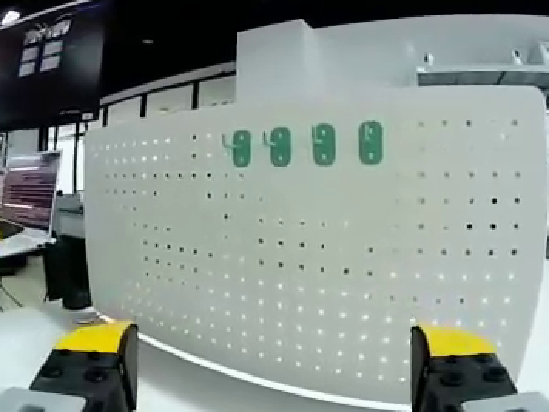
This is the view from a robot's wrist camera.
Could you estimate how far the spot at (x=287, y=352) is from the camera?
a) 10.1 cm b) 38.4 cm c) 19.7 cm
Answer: b
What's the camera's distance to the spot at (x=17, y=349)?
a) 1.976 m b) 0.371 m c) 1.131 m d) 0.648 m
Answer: b
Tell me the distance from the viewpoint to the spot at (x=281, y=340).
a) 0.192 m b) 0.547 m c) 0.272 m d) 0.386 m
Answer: d
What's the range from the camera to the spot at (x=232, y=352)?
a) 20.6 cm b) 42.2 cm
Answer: b
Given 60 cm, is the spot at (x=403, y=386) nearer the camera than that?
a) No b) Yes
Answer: b
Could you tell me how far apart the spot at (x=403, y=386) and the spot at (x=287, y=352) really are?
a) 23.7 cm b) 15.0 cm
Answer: b
